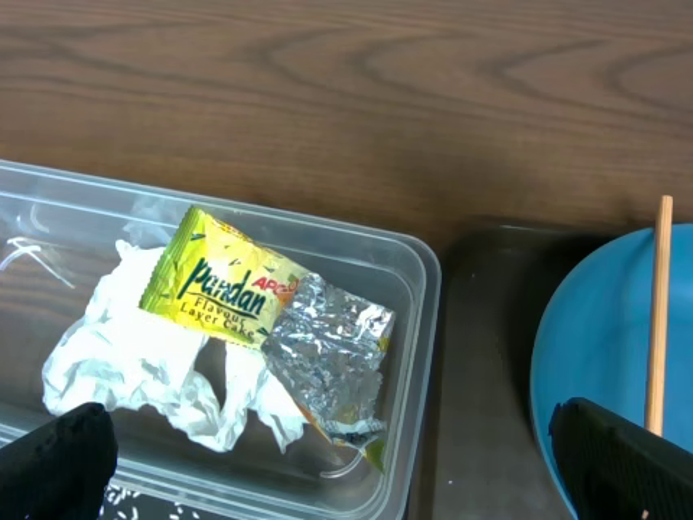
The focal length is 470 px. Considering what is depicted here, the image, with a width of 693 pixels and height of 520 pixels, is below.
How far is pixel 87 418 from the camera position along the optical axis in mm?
85

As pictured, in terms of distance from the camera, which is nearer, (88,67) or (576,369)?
(576,369)

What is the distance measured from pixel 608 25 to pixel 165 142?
0.384 metres

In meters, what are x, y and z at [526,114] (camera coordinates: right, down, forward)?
(0.140, -0.113, 0.369)

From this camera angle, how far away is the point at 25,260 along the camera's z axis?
0.333 meters

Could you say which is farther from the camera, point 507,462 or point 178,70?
point 178,70

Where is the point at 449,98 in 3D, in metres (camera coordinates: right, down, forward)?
(0.082, -0.129, 0.377)

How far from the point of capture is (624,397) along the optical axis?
281 millimetres

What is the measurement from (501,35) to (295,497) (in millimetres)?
391

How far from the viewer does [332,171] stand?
0.354 m

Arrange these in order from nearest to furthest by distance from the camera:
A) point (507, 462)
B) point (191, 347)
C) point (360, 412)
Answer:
point (360, 412)
point (191, 347)
point (507, 462)

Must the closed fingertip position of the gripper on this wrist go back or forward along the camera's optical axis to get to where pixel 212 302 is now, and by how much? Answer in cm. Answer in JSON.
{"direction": "forward", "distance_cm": 14.2}

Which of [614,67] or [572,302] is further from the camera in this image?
[614,67]

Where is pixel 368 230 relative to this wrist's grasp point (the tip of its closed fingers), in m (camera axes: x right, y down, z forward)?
(0.015, -0.048, 0.128)

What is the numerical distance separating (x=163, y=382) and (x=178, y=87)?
259mm

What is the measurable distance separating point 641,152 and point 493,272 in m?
0.155

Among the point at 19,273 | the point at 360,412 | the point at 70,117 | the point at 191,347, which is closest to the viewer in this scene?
the point at 360,412

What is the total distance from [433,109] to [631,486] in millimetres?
338

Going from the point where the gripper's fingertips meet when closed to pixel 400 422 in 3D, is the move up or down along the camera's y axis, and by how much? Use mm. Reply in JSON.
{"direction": "down", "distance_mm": 34}

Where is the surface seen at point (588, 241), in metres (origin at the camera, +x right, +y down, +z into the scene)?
(0.163, -0.012, 0.321)

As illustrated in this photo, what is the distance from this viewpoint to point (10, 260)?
33.3 centimetres

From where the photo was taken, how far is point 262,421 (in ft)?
0.903

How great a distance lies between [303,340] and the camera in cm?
23.7

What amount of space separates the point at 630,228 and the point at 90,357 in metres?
0.356

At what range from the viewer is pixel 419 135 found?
1.195 ft

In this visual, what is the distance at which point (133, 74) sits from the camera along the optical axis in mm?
399

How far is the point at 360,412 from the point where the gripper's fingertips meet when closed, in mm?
129
